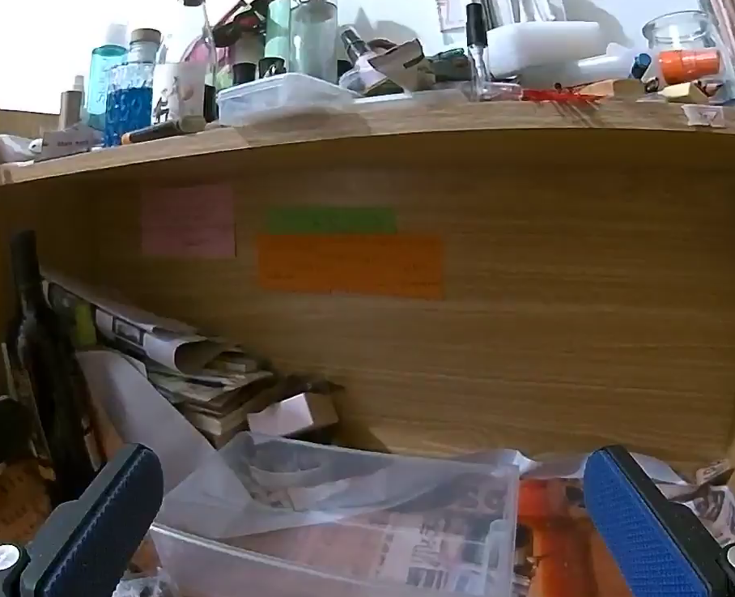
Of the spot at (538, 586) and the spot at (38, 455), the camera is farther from the spot at (38, 455).
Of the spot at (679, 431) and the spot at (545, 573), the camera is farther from the spot at (679, 431).
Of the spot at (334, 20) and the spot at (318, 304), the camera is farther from the spot at (318, 304).
